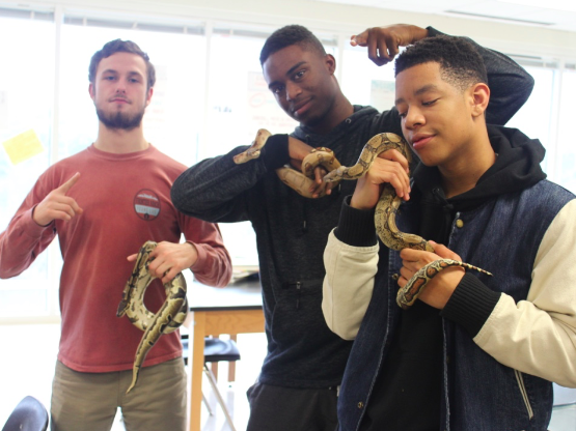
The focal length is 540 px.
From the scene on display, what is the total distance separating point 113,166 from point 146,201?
22cm

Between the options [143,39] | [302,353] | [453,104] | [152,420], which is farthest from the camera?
[143,39]

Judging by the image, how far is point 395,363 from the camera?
1471 millimetres

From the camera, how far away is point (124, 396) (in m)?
2.16

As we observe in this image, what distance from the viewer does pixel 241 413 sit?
4168 mm

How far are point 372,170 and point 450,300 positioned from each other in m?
0.42

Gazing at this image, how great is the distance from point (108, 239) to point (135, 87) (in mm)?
649

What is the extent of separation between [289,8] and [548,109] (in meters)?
4.37

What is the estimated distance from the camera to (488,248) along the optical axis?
135 cm

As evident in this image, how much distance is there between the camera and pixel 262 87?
6.96 metres

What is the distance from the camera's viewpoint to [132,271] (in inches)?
83.4

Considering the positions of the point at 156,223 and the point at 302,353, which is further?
the point at 156,223

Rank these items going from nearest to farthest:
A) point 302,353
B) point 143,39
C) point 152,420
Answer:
point 302,353, point 152,420, point 143,39

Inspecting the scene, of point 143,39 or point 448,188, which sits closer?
point 448,188

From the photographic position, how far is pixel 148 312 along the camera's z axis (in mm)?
2111

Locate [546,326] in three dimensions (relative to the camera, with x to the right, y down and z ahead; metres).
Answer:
(0.58, 0.25, 1.21)

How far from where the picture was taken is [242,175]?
188 centimetres

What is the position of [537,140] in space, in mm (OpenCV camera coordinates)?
(690, -208, 1487)

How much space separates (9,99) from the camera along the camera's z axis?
6.27 metres

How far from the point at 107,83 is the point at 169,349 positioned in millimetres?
1135

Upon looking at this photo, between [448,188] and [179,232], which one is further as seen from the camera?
[179,232]

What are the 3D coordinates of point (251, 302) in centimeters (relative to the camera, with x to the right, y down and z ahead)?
(-22, 52, 324)

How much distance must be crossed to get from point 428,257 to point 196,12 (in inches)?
239
